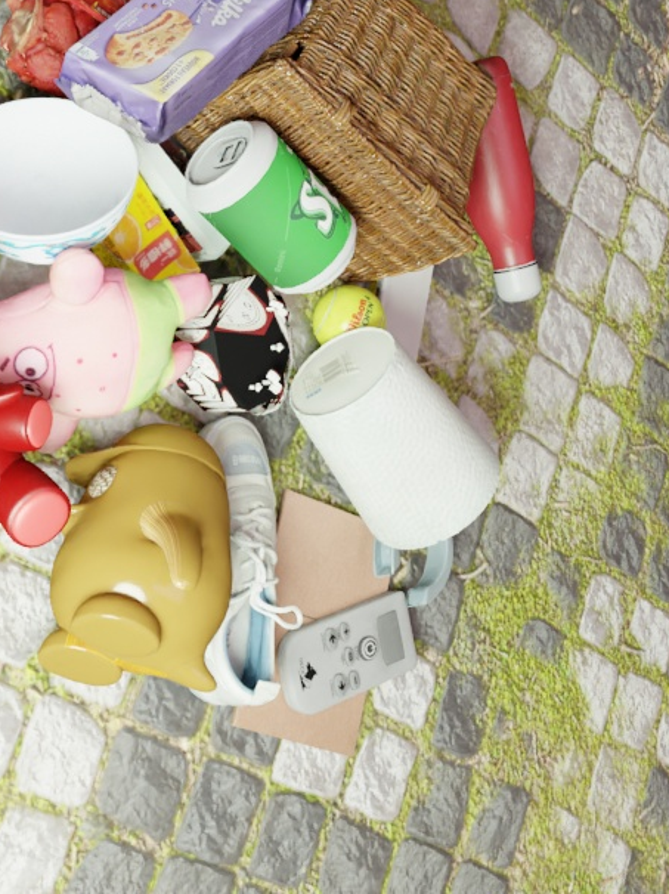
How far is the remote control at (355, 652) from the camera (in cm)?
121.2
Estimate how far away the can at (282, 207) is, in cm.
110.4
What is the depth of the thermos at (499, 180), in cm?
133.7
